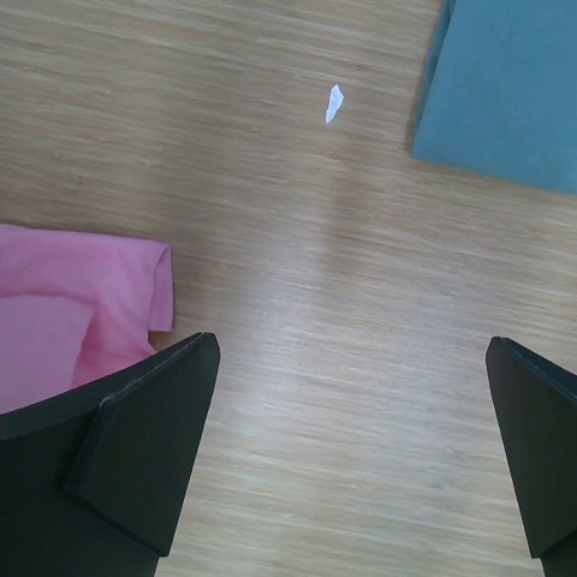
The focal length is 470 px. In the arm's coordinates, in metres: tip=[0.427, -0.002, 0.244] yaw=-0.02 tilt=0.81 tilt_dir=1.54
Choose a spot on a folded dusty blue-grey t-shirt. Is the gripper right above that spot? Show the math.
Folded dusty blue-grey t-shirt: pixel (572, 97)
Going straight down, the gripper lands at: (350, 292)
Offset right in the picture ≈ 0.154 m
Offset up in the picture ≈ 0.141 m
Picture right, in the arm's axes = (cos(yaw), sin(yaw)) = (cos(-0.02), sin(-0.02)) = (1.000, -0.020)
Picture up, in the arm's axes = (-sin(yaw), cos(yaw)) = (0.020, 1.000)
Move = offset right × picture right + offset up × picture up = 0.154 × (1.000, -0.020) + 0.141 × (0.020, 1.000) = (0.157, 0.138) m
New position = tip + move = (0.427, -0.002) + (0.157, 0.138) = (0.584, 0.136) m
Distance to move = √(0.157² + 0.138²) = 0.209 m
Lined up (within 0.02 m)? 0.209 ≥ 0.02, so no
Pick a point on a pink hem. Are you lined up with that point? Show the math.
Pink hem: pixel (43, 326)
Going straight down, the gripper lands at: (350, 292)
Offset right in the picture ≈ -0.239 m
Offset up in the picture ≈ -0.029 m
Picture right, in the arm's axes = (cos(yaw), sin(yaw)) = (cos(-0.02), sin(-0.02)) = (1.000, -0.020)
Picture up, in the arm's axes = (-sin(yaw), cos(yaw)) = (0.020, 1.000)
Move = offset right × picture right + offset up × picture up = -0.239 × (1.000, -0.020) + (-0.029) × (0.020, 1.000) = (-0.240, -0.024) m
New position = tip + move = (0.427, -0.002) + (-0.240, -0.024) = (0.187, -0.026) m
Distance to move = √((-0.240)² + (-0.024)²) = 0.241 m
Lined up (within 0.02 m)? 0.241 ≥ 0.02, so no
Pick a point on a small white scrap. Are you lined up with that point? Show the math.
Small white scrap: pixel (334, 101)
Going straight down, the gripper lands at: (350, 292)
Offset right in the picture ≈ -0.013 m
Offset up in the picture ≈ 0.147 m
Picture right, in the arm's axes = (cos(yaw), sin(yaw)) = (cos(-0.02), sin(-0.02)) = (1.000, -0.020)
Picture up, in the arm's axes = (-sin(yaw), cos(yaw)) = (0.020, 1.000)
Move = offset right × picture right + offset up × picture up = -0.013 × (1.000, -0.020) + 0.147 × (0.020, 1.000) = (-0.010, 0.147) m
New position = tip + move = (0.427, -0.002) + (-0.010, 0.147) = (0.417, 0.145) m
Distance to move = √((-0.010)² + 0.147²) = 0.147 m
Lined up (within 0.02 m)? 0.147 ≥ 0.02, so no
